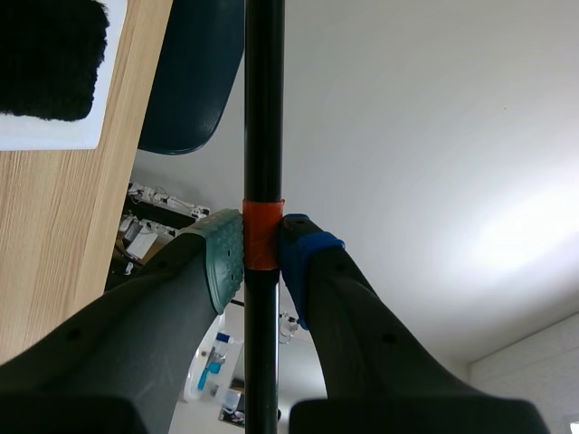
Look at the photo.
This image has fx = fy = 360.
Give the depth of the point at <427, 297> relative to the camera. A rough figure will do.
2.01 m
How far away from the viewer does the point at <469, 36> sit? A rough figure will do.
1.05 m
depth of the point at <341, 205>
A rough figure will do.
1.62 m
